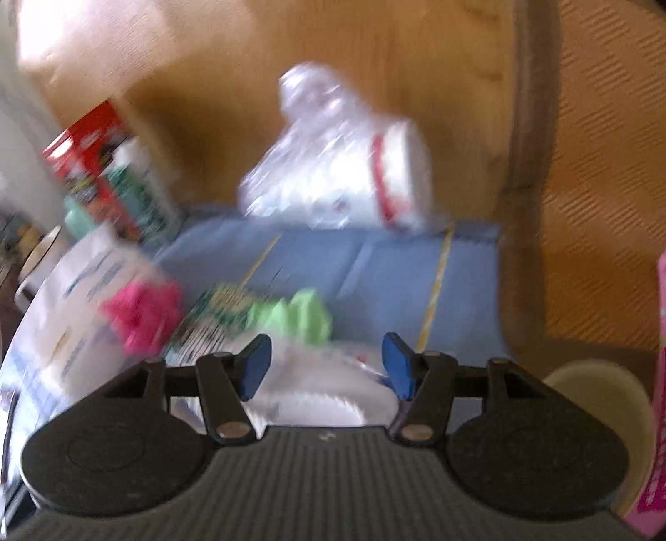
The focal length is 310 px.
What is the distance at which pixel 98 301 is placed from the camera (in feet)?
0.713

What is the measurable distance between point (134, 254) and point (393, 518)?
286 millimetres

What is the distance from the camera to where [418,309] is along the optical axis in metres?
0.197

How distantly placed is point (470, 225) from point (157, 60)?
397mm

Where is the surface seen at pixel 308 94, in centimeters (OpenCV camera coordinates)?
(-1.3, -13.2, 21.3)

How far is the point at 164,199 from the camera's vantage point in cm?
32.8

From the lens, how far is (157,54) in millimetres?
270

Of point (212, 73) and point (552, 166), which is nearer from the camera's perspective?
point (552, 166)

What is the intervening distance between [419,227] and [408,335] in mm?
97

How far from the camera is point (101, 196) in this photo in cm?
30.0

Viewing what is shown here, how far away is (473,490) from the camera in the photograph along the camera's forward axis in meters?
0.037

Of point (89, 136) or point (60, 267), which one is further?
point (89, 136)

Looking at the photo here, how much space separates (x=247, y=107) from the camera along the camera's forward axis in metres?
0.315

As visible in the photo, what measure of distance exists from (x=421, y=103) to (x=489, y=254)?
5.99 inches

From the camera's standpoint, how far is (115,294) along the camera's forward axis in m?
0.225

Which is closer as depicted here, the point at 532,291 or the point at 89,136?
the point at 532,291

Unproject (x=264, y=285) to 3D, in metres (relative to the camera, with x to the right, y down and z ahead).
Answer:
(-0.049, 0.016, 0.247)

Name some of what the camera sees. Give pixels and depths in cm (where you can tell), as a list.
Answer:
- white pack [325, 395]
- pink cloth [144, 312]: 20.3 cm
